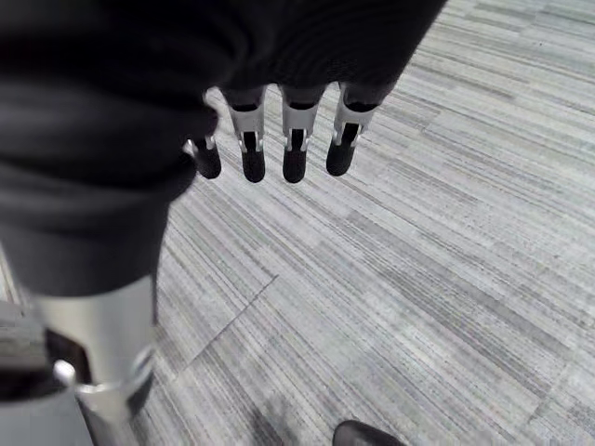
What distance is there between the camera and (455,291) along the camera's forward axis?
48.9cm

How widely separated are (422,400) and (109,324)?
482mm

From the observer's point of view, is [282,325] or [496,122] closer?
[282,325]

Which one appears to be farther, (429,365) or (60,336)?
(429,365)

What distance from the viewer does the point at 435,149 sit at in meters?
0.629

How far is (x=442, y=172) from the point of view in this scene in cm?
59.9

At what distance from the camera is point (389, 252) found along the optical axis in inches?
21.42

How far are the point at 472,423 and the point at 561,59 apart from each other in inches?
31.73

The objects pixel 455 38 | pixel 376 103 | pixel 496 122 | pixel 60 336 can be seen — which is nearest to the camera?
pixel 60 336

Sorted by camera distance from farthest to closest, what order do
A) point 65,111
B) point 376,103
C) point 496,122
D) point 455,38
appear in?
point 455,38, point 496,122, point 376,103, point 65,111

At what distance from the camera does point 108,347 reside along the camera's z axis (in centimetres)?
8.1

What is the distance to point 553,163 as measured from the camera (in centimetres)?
55.4

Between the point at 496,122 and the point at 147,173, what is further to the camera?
the point at 496,122

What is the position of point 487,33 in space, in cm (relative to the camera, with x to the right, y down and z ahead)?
(50.7, -53.2, 74.8)

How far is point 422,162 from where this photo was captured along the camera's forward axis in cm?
62.0

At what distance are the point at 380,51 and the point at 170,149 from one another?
0.057 meters

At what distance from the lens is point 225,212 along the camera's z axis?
67.6cm

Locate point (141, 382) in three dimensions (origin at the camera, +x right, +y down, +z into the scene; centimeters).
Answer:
(-4.9, 4.7, 9.6)

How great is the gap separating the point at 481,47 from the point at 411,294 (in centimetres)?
67.7

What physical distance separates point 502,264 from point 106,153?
0.589 meters

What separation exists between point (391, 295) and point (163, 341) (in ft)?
1.455

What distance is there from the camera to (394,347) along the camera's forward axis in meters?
0.471

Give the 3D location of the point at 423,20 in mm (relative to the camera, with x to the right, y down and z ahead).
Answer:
(30, -50, 67)
